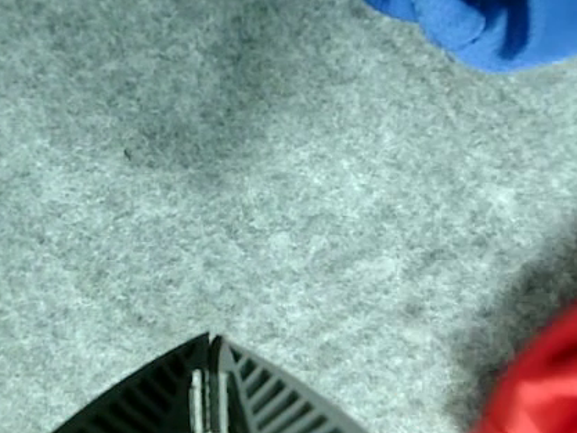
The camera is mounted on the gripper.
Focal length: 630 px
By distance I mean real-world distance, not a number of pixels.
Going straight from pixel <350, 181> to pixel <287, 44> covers 35 mm.
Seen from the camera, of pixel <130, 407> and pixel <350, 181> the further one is pixel <350, 181>.
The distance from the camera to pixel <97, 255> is 148 mm.
